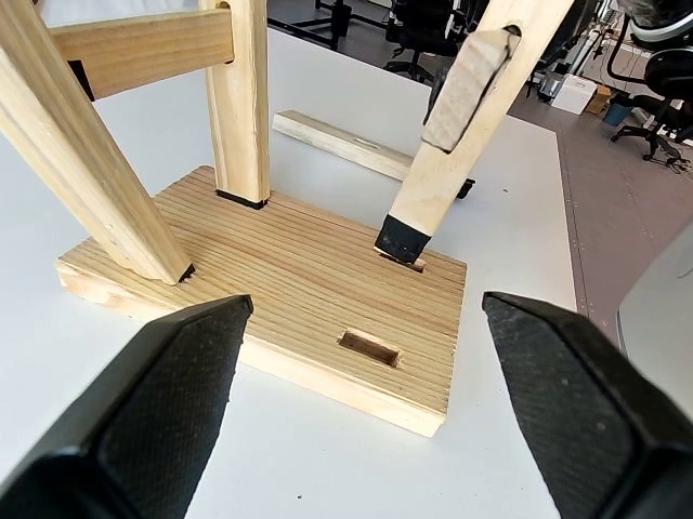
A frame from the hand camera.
1. Tell me the distance from the viewpoint to the spot at pixel (525, 384). Report lengths in inches.
About 3.0 in.
2. Is the spot at pixel (177, 451) out past 1 in from the camera? (yes/no)
Yes
3. depth of the spot at pixel (168, 300) relative to the spot at pixel (522, 331), how much more
Report lengths in inches.
It's 4.4 in farther away.
4. nearer the camera? the spot at pixel (474, 486) or the spot at pixel (518, 340)
The spot at pixel (518, 340), I think.
5. How far apart are the spot at pixel (168, 300) and the spot at pixel (522, 331) in real space, point to point (inches)?
I'd say 7.3 in.
6. I need to know: is the spot at pixel (42, 360) over 3 in from the camera? (yes/no)
Yes
